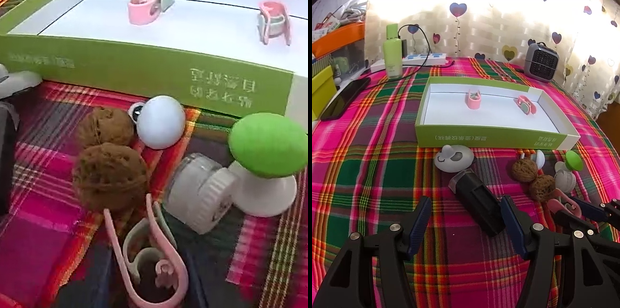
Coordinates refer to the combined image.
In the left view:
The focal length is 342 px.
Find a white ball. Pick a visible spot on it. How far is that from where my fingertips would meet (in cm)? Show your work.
Where the fingertips would meet: at (147, 264), depth ≈ 12.9 cm
White ball: at (161, 121), depth ≈ 15.3 cm
Ahead = object depth − fingertip depth = 15.3 − 12.9 = 2.4 cm
Right of the fingertips ≈ 0.6 cm
Down from the fingertips ≈ -5.8 cm
Total distance = √(ahead² + right² + down²) = √(2.4² + 0.6² + (-5.8)²) = 6.3 cm
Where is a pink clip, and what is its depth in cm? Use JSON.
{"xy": [150, 273], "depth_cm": 12.0}
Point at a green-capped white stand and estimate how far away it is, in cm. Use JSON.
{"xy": [267, 144], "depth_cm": 12.4}
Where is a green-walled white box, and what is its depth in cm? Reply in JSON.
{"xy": [93, 58], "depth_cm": 18.4}
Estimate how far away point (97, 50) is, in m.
0.178
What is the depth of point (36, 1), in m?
0.247
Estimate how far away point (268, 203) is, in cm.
13.3
